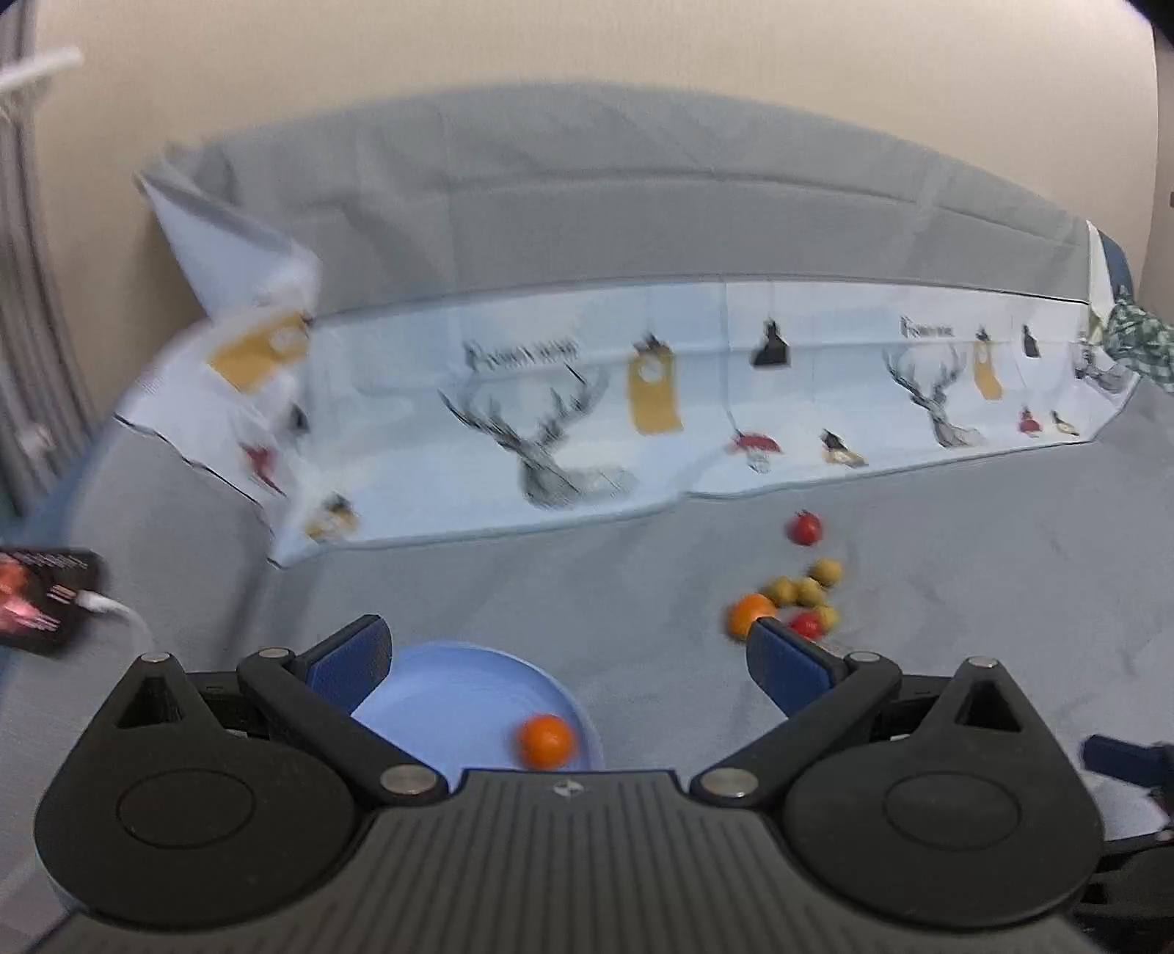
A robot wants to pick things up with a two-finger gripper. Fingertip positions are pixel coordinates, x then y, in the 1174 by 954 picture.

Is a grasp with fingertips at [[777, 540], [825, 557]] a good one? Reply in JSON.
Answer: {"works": false, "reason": "misses"}

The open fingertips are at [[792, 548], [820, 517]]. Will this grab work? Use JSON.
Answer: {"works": true}

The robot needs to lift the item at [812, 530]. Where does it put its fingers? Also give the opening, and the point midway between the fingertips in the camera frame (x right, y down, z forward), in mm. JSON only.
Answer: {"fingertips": [[784, 524], [830, 541]], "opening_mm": 52, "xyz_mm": [237, 43, 517]}

